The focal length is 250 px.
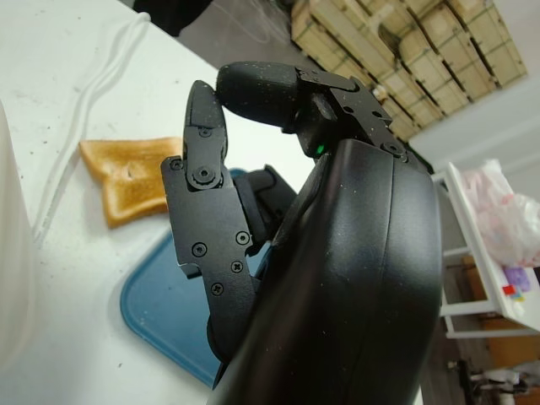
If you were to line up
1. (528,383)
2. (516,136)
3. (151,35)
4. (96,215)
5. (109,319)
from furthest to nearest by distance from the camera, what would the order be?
(516,136)
(528,383)
(151,35)
(96,215)
(109,319)

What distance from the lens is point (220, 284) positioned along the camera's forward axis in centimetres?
6.9

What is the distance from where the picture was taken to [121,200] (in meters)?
0.253

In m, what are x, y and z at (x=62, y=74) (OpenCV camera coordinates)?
(-0.232, -0.144, 0.289)

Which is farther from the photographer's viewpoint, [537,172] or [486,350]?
[537,172]

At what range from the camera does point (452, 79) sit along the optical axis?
265.6 centimetres

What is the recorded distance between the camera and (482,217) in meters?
1.247

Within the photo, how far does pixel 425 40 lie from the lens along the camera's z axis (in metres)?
2.429

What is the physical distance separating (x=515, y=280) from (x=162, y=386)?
161.8 centimetres

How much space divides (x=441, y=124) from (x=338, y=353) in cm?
389.0

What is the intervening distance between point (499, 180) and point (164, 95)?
1.631 m

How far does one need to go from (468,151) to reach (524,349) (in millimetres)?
2270

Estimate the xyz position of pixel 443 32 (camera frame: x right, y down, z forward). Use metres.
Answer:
(1.689, -1.562, 2.338)

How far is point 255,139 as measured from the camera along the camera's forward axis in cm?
43.6

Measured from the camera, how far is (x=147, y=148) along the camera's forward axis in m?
0.291

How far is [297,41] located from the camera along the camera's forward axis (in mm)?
2490

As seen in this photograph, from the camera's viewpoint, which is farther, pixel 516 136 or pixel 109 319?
pixel 516 136

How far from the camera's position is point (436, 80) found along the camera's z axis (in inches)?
106.18

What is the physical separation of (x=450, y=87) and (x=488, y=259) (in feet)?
7.802

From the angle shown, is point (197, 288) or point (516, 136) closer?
point (197, 288)

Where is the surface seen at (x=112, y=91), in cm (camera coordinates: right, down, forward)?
(-18.9, -13.5, 31.8)

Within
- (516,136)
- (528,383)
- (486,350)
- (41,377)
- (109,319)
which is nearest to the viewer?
(41,377)

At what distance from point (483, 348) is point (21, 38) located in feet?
11.652
